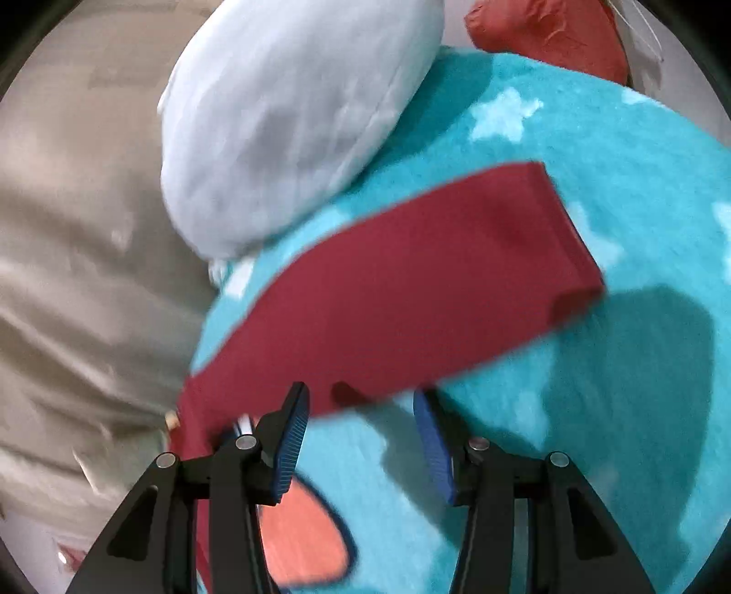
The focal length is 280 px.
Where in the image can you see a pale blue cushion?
[292, 114]

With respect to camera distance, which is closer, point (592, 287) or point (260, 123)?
point (592, 287)

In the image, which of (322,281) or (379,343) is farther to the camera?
(322,281)

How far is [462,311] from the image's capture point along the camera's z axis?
0.384 ft

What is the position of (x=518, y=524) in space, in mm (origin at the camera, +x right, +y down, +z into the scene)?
(64, 86, 77)

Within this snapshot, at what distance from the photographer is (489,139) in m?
0.130

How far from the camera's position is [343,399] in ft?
0.495

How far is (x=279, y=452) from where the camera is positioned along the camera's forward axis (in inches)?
2.91

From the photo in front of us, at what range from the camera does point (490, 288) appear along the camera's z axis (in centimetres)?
11.1

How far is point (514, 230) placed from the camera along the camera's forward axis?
0.107 m

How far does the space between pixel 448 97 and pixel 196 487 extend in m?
0.260

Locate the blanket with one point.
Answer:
(616, 389)

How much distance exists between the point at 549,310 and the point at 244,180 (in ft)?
0.677

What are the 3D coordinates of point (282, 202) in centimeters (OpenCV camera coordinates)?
(-6.1, -8.5, 19.8)

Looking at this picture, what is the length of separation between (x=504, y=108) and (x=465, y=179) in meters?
0.071

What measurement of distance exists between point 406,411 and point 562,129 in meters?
0.172

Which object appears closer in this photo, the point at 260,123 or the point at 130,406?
the point at 260,123

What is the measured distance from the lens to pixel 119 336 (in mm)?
366

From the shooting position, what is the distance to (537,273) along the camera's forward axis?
3.87 inches
